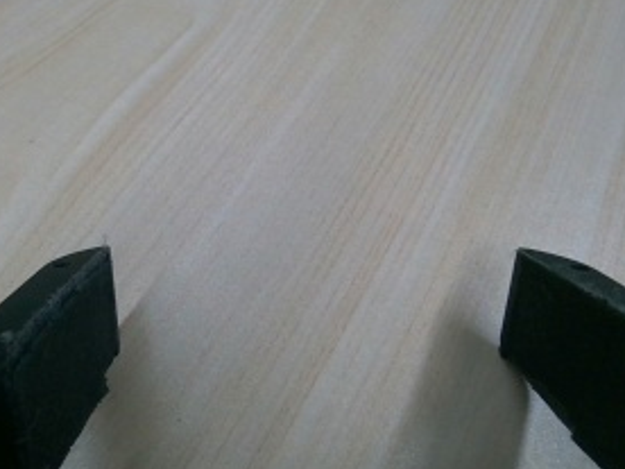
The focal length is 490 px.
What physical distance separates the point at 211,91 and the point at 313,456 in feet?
0.316

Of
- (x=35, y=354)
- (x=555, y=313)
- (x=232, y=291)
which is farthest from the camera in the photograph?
(x=232, y=291)

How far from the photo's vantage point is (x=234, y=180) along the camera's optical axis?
12.1 cm

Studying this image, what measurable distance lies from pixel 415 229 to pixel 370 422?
4.6 centimetres

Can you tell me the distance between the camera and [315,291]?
0.109 m

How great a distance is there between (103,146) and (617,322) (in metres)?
0.115

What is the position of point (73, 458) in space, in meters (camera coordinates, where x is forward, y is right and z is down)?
(0.088, -0.045, 0.043)

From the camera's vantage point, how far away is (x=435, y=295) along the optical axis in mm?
111

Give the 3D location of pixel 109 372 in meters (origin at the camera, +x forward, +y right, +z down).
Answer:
(0.096, -0.041, 0.028)

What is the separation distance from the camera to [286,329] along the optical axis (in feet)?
0.342

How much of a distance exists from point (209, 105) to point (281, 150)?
0.025m

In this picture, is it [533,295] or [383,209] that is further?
[383,209]

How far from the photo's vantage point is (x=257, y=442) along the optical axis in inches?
3.66

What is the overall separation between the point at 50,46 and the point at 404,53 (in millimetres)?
104

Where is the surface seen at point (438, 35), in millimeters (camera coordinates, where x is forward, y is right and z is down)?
(153, 37, -60)

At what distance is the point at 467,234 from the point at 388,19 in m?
0.076

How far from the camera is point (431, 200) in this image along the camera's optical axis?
123mm

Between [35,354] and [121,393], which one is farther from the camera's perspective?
[121,393]

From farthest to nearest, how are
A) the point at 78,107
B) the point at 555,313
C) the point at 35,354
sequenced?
the point at 78,107 > the point at 555,313 > the point at 35,354

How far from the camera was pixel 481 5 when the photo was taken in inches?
6.31

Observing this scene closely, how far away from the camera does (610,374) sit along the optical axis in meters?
0.072

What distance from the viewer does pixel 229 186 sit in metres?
0.120
